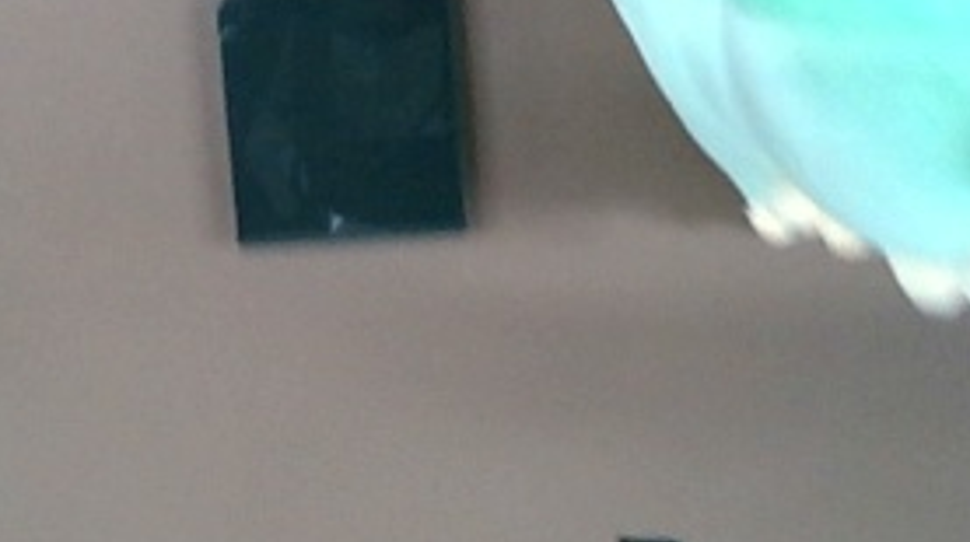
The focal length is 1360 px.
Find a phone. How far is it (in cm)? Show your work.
Pixel: (344, 110)
Endpoints: (227, 117), (471, 98)
Apparent size = √((471 - 227)² + (117 - 98)²) = 245 px
Physical size ≈ 7.6 cm
Distance = focal length · physical size / apparent size = 1360 · 7.6 / 245 = 42.2 cm
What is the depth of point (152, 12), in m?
0.425
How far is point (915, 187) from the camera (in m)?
0.259
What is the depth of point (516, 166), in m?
0.429
